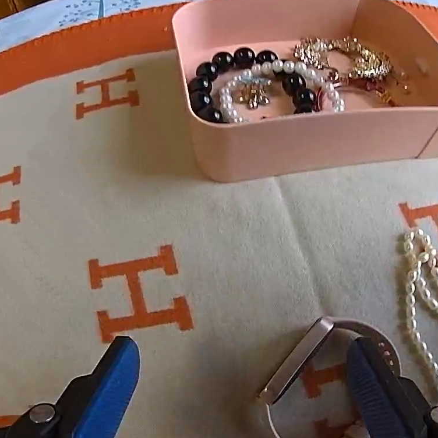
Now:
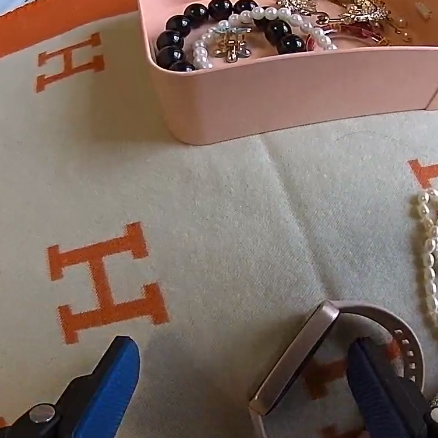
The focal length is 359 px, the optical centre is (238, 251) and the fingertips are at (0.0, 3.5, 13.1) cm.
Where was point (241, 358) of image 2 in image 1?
[251, 361]
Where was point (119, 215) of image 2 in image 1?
[153, 237]
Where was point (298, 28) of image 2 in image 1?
[311, 81]
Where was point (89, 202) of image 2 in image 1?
[127, 224]
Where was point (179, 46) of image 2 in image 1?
[208, 91]
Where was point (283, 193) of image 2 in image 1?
[292, 226]
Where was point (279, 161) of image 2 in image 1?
[290, 200]
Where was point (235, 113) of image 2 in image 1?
[255, 159]
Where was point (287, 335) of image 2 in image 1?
[290, 343]
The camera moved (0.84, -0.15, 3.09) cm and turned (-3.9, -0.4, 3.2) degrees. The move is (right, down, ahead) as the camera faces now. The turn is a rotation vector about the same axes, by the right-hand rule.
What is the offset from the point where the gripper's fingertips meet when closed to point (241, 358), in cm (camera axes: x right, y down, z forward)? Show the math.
In image 1: (251, 361)
Lens distortion: small
With the camera's turn undone = (251, 361) rotated by (3.9, 0.4, -3.2) degrees = (259, 334)
Parallax in y = 334 - 358 = -24 px
Pixels from centre = 334 - 251 = 83 px
Depth = (focal length × move down - pixels from centre × move ahead) / parallax = (359 × (-0.15) - 83 × 3.09) / (-24) = (-53.85 - 256.47) / (-24) = -310.32 / (-24) = 12.9 cm
Right of the camera ≈ 0.1 cm
Down from the camera ≈ 4.0 cm
From the fingertips = (right, down, depth) - fingertips = (0.1, 4.0, 12.9) - (0.0, 3.5, 13.1) = (0.1, 0.5, -0.2) cm
Between the fingers? yes
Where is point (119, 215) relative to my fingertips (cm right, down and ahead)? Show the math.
In image 1: (153, 237)
Lens distortion: too large to triangulate
Estimated depth ≈ 14.9 cm
Right of the camera ≈ -5.1 cm
Down from the camera ≈ -1.6 cm
From the fingertips = (right, down, depth) - fingertips = (-5.1, -1.6, 14.9) - (0.0, 3.5, 13.1) = (-5.1, -5.1, 1.8) cm
Between the fingers? no
